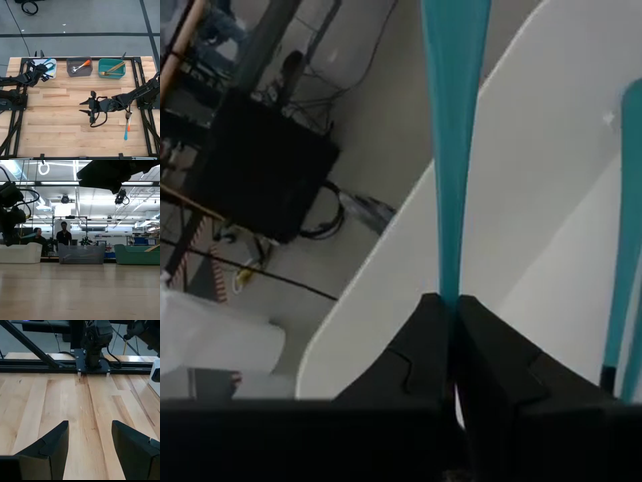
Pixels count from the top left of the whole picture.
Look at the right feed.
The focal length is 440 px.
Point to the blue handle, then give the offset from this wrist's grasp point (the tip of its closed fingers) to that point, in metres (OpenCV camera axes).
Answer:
(449,280), offset (-0.003, -0.011, -0.009)

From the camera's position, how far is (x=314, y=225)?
2161 millimetres

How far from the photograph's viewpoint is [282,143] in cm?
205.9

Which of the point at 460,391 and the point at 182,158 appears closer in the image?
the point at 460,391

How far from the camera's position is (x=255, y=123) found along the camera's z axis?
6.500 ft

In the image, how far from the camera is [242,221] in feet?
6.697

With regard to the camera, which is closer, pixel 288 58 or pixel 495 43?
pixel 495 43

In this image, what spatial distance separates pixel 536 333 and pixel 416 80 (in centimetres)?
191.4

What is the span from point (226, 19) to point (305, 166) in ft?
4.111

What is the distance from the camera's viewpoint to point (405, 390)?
0.061m

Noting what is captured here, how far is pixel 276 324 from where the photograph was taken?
85.91 inches

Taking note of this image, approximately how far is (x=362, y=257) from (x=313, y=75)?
3.960ft

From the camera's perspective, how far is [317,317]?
1.943 m

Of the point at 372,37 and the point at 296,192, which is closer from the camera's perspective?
the point at 296,192

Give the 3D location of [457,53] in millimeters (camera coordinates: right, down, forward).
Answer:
(13, -43, 99)

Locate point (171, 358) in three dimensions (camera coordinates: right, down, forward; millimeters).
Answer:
(-910, 465, 1739)

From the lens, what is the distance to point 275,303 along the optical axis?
2.269 metres

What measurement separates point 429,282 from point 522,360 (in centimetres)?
11.3
